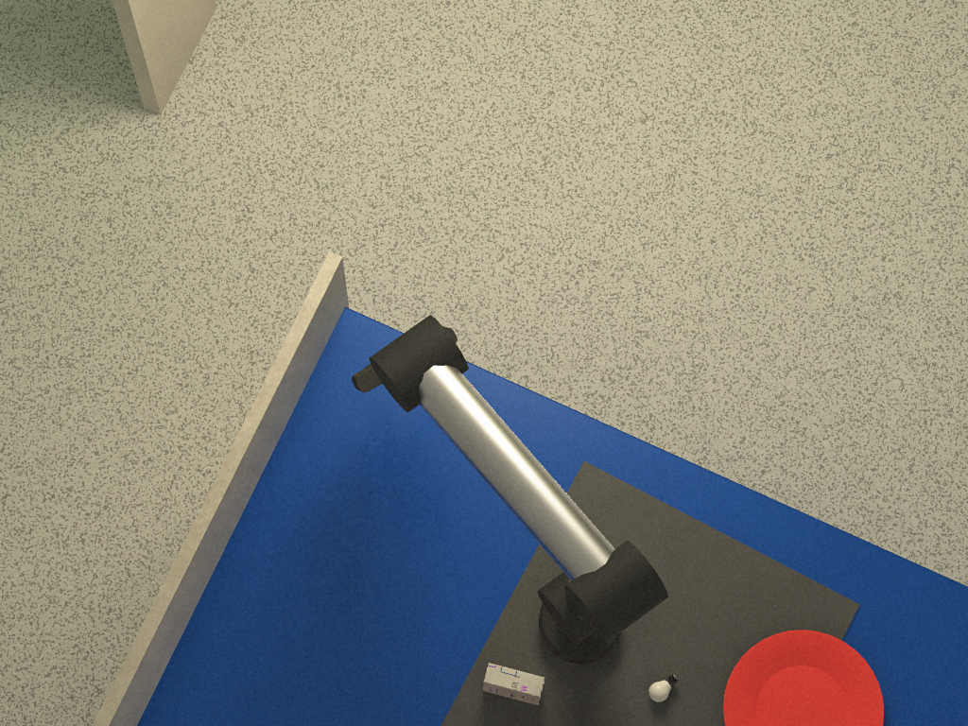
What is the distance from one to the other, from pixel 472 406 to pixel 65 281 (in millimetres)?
1349

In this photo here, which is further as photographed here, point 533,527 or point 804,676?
point 804,676

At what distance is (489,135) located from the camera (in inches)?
197.35

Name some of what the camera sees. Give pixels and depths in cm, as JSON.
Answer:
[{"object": "bulb", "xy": [662, 688], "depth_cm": 408.9}]

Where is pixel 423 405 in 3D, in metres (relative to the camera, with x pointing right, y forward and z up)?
(-0.077, 3.820, -0.054)

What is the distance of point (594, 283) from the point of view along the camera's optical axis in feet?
16.227

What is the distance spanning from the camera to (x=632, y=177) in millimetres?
4995

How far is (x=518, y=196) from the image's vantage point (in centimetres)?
498.5

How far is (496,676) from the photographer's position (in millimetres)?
4041

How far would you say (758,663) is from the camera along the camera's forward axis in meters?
4.113

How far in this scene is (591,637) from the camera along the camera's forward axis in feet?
13.358

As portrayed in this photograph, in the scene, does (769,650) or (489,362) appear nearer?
(769,650)

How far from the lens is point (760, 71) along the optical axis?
5.046m

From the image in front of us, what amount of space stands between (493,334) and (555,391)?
14.1 cm

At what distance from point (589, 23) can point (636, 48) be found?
3.63 inches

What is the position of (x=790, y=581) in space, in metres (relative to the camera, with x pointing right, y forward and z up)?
(0.428, 4.156, -0.305)

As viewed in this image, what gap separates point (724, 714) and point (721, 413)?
89.7 centimetres

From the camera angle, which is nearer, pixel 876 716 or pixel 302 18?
pixel 876 716
